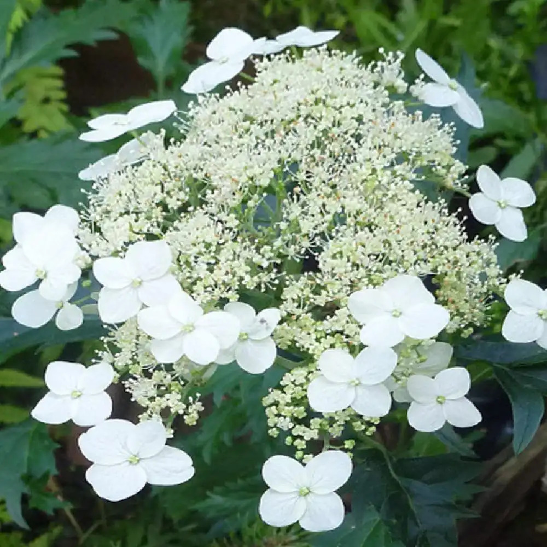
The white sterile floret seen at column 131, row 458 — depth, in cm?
36.6 centimeters.
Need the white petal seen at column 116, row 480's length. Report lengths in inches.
0.8 inches.
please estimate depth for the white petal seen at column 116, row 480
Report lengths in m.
0.364 meters.
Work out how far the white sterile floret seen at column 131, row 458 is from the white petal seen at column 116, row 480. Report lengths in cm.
0.9 centimeters.
